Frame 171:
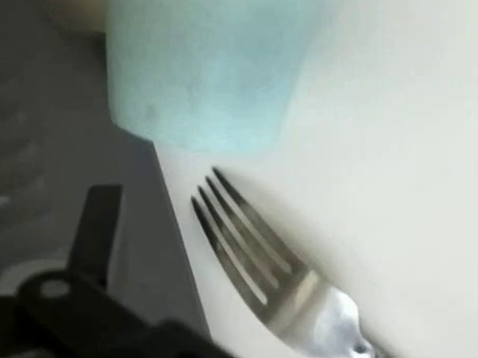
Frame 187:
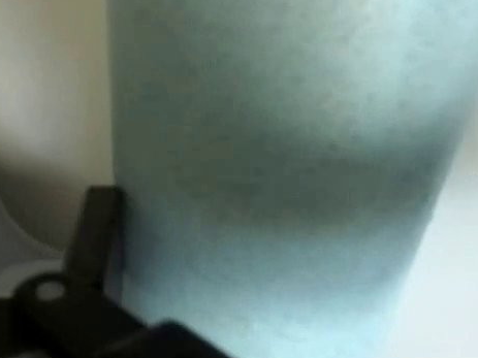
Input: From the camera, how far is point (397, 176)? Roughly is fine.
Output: 136 mm
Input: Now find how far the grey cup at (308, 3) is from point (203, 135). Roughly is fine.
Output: 31 mm
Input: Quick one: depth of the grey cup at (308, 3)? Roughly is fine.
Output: 112 mm
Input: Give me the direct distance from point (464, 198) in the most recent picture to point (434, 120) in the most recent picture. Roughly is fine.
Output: 66 mm
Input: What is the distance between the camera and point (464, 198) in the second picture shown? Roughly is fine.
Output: 192 mm
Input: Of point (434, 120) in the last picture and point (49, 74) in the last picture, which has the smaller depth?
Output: point (434, 120) in the last picture
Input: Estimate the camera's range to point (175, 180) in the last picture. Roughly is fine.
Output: 139 mm
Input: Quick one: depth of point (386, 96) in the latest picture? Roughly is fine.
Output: 123 mm
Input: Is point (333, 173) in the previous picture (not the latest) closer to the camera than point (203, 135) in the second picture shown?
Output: no
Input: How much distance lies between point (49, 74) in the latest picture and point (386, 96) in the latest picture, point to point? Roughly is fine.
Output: 129 mm
